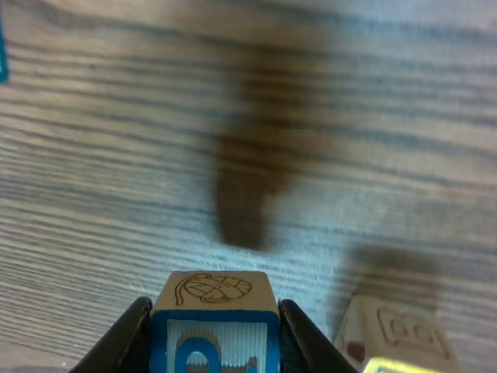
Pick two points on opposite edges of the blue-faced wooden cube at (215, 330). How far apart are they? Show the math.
True size ≈ 2.8 cm
Edge pixels: (153, 330), (278, 330)
Size in the image = 278 - 153 = 125 px
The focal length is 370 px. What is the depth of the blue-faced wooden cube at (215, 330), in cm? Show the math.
Depth = focal length · true size / size in the image = 370 · 2.8 / 125 = 8.3 cm
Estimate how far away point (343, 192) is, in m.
0.119
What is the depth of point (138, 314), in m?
0.082
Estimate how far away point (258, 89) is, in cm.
11.2
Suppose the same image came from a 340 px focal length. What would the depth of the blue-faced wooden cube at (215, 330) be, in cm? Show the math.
Depth = focal length · true size / size in the image = 340 · 2.8 / 125 = 7.6 cm
